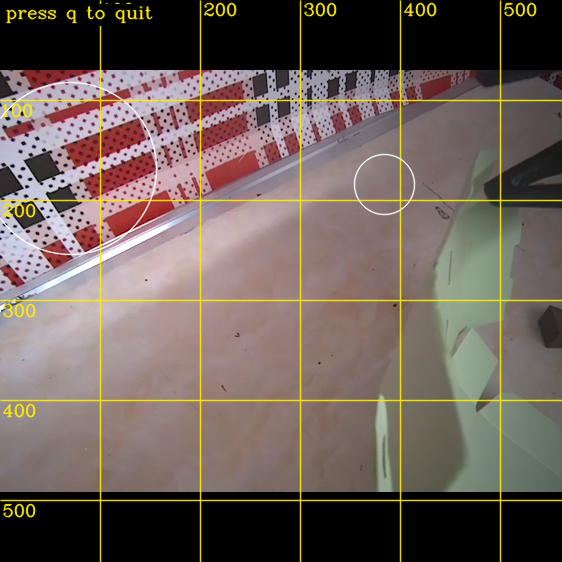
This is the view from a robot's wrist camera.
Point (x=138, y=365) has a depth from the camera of 0.358 m.
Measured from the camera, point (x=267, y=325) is 0.370 m away.
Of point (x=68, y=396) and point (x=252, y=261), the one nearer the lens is point (x=68, y=396).
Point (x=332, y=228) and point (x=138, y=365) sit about 0.223 m from each other.
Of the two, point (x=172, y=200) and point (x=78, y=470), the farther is point (x=172, y=200).
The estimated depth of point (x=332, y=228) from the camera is 0.439 m.
